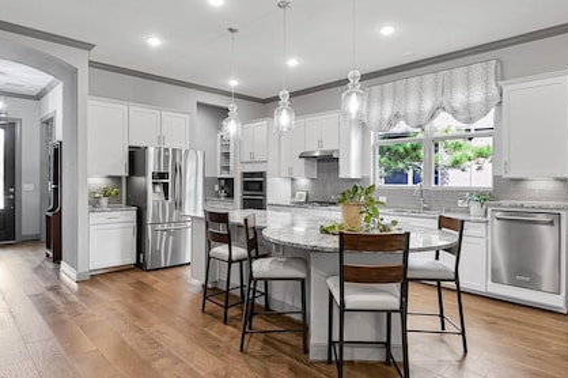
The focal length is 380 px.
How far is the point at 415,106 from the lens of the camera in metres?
5.04

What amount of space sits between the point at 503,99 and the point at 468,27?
878 millimetres

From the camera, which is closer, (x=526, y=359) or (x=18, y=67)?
(x=526, y=359)

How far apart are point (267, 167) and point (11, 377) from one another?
15.0ft

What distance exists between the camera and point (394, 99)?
5.29 m

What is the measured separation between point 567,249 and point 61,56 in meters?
5.80

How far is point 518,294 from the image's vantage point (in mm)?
3782

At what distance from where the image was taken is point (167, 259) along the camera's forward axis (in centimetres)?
533

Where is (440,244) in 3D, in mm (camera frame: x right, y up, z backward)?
(998, -350, -2362)

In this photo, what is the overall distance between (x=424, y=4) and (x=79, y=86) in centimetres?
401

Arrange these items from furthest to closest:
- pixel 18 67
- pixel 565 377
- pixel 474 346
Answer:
pixel 18 67 → pixel 474 346 → pixel 565 377

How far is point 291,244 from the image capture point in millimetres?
2379

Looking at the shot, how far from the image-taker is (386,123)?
213 inches

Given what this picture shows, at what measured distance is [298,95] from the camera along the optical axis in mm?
6904

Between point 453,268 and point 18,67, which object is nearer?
point 453,268

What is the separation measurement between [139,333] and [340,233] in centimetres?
203

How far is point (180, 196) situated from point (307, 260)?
10.0 feet

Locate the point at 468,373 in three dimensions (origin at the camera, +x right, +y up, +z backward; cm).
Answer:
(122, -122, -246)

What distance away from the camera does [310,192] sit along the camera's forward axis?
21.6 ft

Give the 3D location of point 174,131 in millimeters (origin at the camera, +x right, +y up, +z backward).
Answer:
(-1685, 892, -5866)

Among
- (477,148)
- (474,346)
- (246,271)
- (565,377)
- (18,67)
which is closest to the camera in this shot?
(565,377)

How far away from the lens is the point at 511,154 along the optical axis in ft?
13.2

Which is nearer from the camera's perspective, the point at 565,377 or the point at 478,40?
the point at 565,377
